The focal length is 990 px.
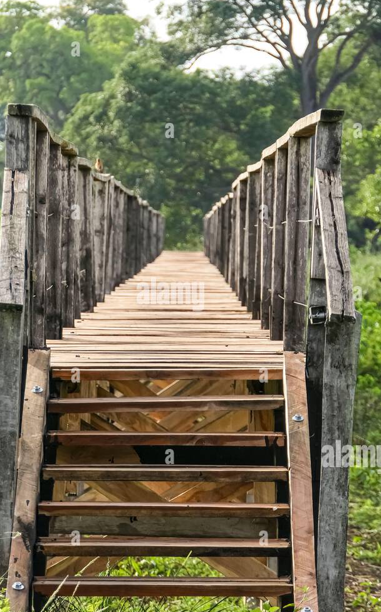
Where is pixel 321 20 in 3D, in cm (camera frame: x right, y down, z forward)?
(476, -1041, 3657)

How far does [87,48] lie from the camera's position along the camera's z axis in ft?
165

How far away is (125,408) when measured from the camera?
18.5 ft

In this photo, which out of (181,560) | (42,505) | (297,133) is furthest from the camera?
(181,560)

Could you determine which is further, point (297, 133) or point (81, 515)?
point (297, 133)

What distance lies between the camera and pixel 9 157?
5.50m

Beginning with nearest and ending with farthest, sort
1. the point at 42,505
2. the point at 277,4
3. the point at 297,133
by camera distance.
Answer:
the point at 42,505, the point at 297,133, the point at 277,4

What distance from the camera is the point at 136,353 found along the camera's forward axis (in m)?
6.61

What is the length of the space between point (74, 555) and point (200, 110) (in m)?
30.2

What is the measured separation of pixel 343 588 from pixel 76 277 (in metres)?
3.87

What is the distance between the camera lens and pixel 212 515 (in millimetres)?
5359

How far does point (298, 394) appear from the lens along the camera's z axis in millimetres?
5584

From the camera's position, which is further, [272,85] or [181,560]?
[272,85]

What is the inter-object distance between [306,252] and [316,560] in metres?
2.13

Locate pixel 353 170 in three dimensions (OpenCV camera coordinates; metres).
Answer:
(6.07, -5.04, 37.35)

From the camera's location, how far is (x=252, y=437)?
5664 mm

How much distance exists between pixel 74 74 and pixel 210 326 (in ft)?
142

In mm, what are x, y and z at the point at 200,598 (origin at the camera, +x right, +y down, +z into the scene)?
(74, 2218, 7508)

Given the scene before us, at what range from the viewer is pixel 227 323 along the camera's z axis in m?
8.98

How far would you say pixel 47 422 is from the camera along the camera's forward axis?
234 inches

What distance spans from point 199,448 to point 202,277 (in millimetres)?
10706

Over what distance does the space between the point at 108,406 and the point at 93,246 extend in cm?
429

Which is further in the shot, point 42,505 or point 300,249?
point 300,249
